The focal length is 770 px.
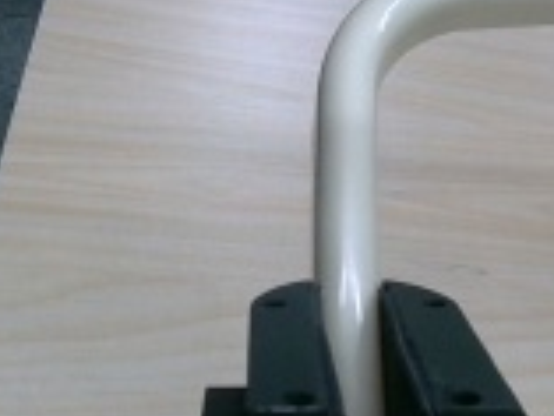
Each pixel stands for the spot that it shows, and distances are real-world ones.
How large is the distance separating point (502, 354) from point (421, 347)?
0.744ft

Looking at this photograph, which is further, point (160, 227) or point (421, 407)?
point (160, 227)

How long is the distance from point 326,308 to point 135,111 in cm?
26.7

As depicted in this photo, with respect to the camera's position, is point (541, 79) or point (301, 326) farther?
point (541, 79)

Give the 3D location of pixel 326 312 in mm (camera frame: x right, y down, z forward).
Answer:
(7, 14, 100)

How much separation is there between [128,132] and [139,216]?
4.8 cm

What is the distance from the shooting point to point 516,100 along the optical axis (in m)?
0.396

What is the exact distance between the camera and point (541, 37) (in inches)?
17.09

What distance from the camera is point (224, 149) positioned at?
0.344 meters

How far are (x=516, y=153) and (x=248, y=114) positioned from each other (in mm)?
130

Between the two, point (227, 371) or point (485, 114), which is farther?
point (485, 114)

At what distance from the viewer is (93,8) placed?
0.392 meters

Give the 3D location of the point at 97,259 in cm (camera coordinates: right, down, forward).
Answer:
(-7.0, 2.0, 29.8)

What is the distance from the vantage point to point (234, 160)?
34.1cm

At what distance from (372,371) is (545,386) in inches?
8.77

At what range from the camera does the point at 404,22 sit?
0.442 feet

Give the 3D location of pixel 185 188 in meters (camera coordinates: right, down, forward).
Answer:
(-0.039, -0.008, 0.327)

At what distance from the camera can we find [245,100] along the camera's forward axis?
36.7 centimetres

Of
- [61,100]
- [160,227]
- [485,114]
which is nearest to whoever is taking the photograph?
[160,227]

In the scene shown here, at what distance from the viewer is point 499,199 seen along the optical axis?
0.350 m

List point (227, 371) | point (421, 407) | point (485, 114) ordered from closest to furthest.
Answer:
point (421, 407) < point (227, 371) < point (485, 114)

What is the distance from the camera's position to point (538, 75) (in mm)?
412

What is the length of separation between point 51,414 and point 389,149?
0.630ft
